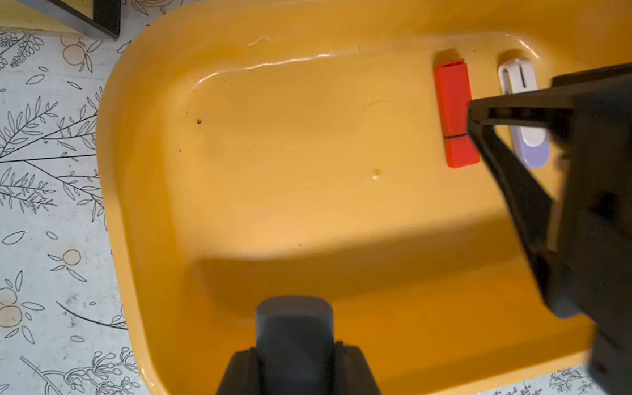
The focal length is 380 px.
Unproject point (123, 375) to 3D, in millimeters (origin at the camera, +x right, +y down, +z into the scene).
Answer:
(-105, 89, 213)

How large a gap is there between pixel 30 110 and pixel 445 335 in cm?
24.3

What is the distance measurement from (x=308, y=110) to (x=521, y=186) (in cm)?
10.1

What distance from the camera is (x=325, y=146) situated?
0.669 feet

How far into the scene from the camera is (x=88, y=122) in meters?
0.180

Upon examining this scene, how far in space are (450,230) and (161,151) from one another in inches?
6.46

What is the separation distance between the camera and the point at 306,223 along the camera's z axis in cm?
21.1

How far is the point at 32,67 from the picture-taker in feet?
0.558

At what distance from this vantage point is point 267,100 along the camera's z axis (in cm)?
19.3

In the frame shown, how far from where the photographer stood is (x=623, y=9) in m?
0.173

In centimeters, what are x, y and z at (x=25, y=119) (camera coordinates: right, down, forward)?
(-14.4, -3.6, 17.4)

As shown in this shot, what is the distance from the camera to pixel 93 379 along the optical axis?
21.0 centimetres

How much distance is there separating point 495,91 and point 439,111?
3.5 cm

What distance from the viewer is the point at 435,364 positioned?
0.685 feet

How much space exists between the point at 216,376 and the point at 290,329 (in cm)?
10.8

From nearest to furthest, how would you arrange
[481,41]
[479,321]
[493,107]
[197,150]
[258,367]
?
[258,367] < [493,107] < [197,150] < [481,41] < [479,321]

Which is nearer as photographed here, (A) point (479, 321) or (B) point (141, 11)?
(B) point (141, 11)

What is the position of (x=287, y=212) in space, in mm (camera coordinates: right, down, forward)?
(-16, 6, 207)

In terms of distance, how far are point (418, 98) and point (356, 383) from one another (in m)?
0.159

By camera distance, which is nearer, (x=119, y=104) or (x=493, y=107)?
(x=119, y=104)

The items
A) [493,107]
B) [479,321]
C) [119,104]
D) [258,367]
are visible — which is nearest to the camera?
[258,367]

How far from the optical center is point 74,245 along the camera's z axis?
0.192 meters

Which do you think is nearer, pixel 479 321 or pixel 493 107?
pixel 493 107
